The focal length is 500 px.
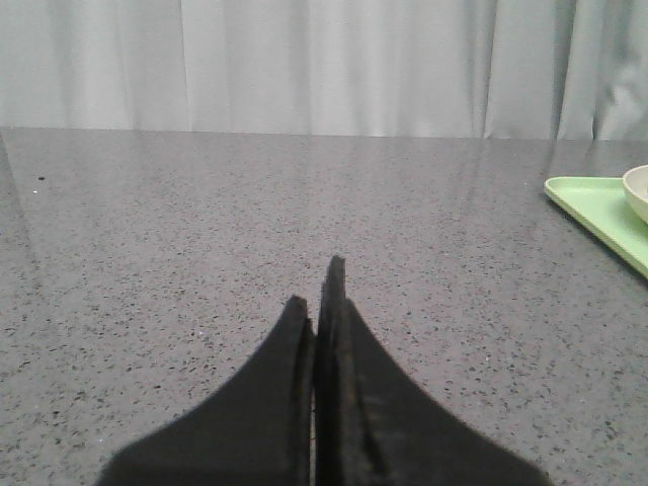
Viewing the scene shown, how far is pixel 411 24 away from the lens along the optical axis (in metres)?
0.685

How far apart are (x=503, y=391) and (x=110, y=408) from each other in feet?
0.589

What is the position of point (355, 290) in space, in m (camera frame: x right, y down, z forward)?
(0.020, 0.045, 0.320)

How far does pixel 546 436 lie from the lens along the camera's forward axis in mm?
211

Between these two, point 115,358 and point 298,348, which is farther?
point 115,358

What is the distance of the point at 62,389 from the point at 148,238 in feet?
0.562

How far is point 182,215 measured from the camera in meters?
0.437

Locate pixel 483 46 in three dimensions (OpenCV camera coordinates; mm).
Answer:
(220, -242, 694)

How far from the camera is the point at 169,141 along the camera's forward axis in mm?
691

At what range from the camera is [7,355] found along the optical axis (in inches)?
10.04

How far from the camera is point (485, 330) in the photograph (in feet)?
0.923

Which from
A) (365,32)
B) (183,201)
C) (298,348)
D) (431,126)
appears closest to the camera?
(298,348)

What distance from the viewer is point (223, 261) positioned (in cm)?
35.6

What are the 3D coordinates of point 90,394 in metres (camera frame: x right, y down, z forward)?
(-0.107, 0.080, 0.230)

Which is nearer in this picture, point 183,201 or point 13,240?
point 13,240

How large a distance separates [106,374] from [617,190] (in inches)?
19.35

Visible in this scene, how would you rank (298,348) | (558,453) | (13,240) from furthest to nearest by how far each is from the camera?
1. (13,240)
2. (558,453)
3. (298,348)

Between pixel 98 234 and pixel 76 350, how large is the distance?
158 millimetres

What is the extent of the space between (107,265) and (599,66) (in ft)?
2.269

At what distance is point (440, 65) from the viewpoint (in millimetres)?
704

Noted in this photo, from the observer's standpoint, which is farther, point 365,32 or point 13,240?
point 365,32

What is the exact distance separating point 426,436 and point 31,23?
0.813 m

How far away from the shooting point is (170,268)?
34.5 cm
